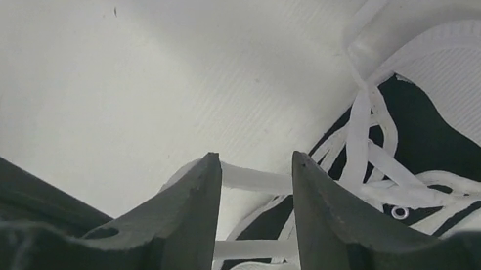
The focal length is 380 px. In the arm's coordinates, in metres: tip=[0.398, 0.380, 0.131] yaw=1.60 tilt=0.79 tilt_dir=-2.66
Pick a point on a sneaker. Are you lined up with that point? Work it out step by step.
Sneaker: pixel (439, 131)
Going straight down, the gripper lands at: (327, 112)
Gap right in the image ≈ 0.067 m
Gap up in the image ≈ 0.002 m
Image right, in the arm's axes = (cos(yaw), sin(yaw)) = (cos(1.60), sin(1.60)) = (-0.029, 1.000)
Image up, in the arm's axes = (-sin(yaw), cos(yaw)) = (-1.000, -0.029)
Move = gap right × image right + gap up × image up = 0.067 × (-0.029, 1.000) + 0.002 × (-1.000, -0.029) = (-0.004, 0.067) m
Goal = tip + move = (0.398, 0.380) + (-0.004, 0.067) = (0.394, 0.447) m
Distance to move = √((-0.004)² + 0.067²) = 0.067 m
Lined up (within 0.02 m)? 0.067 ≥ 0.02, so no
